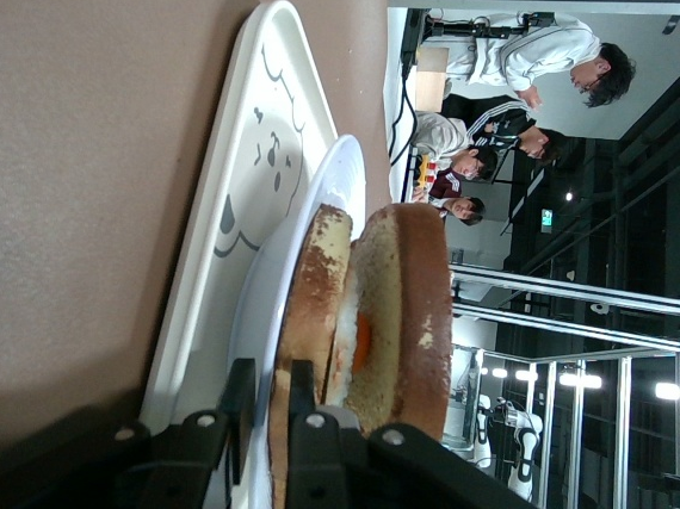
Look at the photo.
what's the forward distance to the plate at pixel (257, 306) from the fingertips along the approach axis
Reply in plain English. Still 2.8 cm.
In this camera frame, is the plate at pixel (257, 306) above or below where the gripper is pointing, i.e. should it move up or down? Reply in plain English. I'd say up.
How far apart sideways are the gripper tips and the plate at pixel (257, 306), and in what direction? Reply in plain English. 0.8 cm to the left, more or less.
